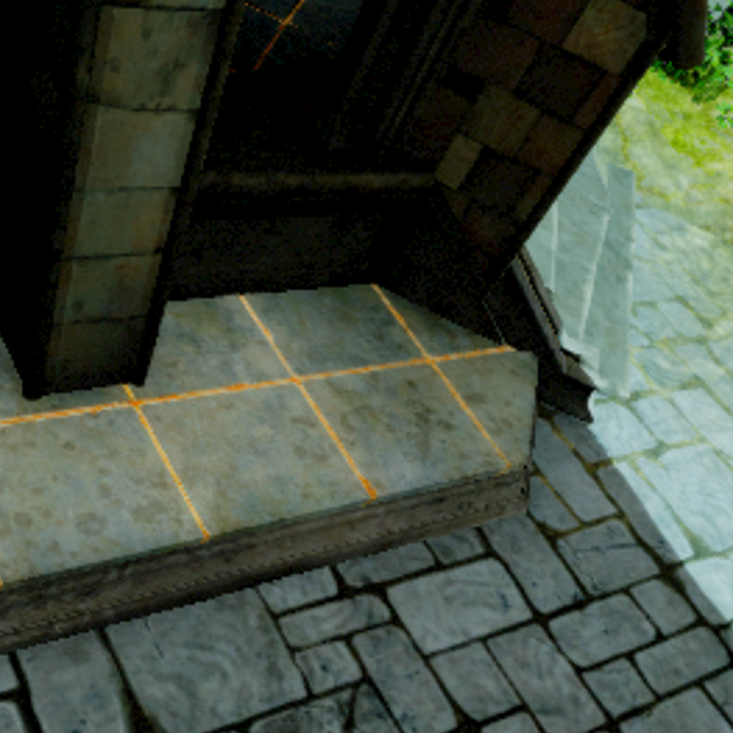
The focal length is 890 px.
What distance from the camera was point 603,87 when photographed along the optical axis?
19.3ft

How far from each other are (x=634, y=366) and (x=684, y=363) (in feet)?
2.01

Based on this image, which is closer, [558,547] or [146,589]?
[146,589]

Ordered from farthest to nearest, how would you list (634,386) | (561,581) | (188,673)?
(634,386), (561,581), (188,673)

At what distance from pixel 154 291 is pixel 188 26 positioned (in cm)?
126

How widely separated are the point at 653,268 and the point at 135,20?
21.9 ft

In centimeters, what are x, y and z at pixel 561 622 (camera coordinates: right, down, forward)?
(115, 157, 555)

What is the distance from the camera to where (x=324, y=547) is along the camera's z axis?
16.5 ft

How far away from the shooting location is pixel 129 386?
496 centimetres

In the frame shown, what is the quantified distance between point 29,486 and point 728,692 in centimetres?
440

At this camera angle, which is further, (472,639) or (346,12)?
(346,12)

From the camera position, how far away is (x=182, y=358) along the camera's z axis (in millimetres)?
5317

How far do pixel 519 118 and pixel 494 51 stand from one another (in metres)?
0.41

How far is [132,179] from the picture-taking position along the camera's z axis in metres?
4.18

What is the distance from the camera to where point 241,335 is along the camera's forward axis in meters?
5.69

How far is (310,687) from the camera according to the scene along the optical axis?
440 centimetres

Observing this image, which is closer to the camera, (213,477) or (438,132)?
(213,477)

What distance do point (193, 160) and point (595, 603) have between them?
359cm

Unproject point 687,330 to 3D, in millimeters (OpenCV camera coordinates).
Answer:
(2695, -200, 8857)

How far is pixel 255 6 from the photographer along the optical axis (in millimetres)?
7771

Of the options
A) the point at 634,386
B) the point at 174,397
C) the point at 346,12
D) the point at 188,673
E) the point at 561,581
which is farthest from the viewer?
the point at 346,12

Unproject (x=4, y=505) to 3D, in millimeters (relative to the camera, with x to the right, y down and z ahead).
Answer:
(-1731, 643, 4011)

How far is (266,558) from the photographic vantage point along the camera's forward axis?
188 inches
